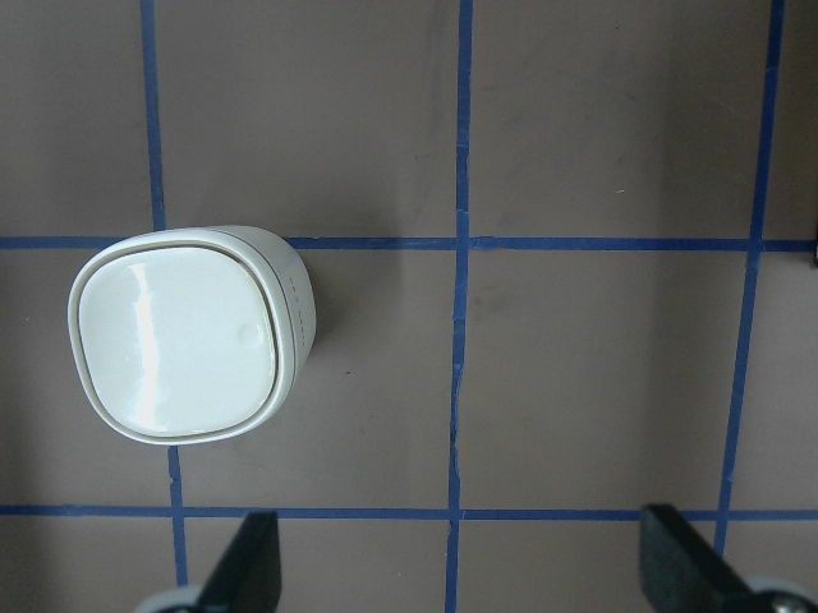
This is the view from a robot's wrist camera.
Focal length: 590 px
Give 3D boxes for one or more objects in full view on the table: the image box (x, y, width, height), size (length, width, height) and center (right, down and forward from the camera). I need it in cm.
1. white plastic container: [68, 226, 248, 218]; [12.8, 12.5, 13.9]; [-13.5, 0.7, 41.7] cm

